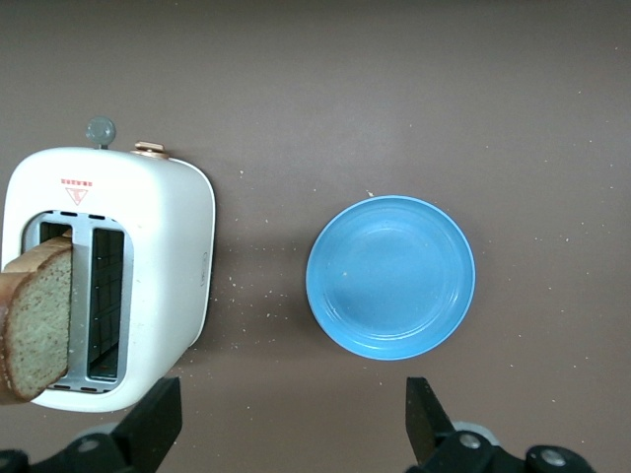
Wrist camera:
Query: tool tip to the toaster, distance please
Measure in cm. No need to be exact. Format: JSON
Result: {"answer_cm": 21}
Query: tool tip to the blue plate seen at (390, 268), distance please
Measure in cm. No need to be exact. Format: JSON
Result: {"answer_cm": 32}
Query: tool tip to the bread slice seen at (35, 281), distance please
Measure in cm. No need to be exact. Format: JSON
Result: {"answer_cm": 21}
